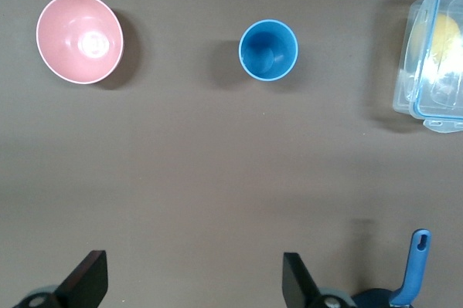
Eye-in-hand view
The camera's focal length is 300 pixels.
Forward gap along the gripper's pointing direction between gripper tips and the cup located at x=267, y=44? About 35.9 centimeters.
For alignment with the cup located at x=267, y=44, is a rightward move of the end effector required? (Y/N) Y.
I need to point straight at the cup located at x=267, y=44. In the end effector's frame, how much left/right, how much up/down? Right: 9.8 centimeters and up: 19.6 centimeters.
